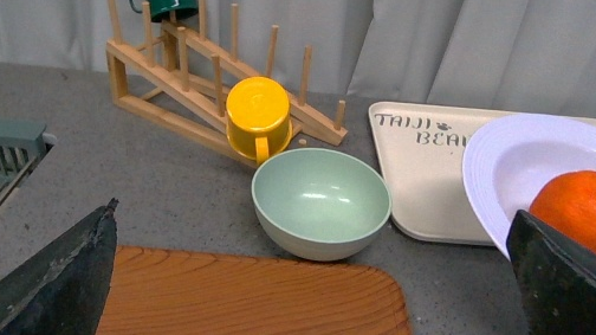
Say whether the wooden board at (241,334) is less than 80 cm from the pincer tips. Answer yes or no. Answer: Yes.
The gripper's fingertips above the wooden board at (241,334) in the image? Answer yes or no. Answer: Yes.
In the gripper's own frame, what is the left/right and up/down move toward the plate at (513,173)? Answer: 9 in right / 7 in down.
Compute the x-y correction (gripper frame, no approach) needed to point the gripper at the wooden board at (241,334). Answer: 1 in left / 10 in down.
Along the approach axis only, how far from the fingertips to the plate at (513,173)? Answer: 11 in.
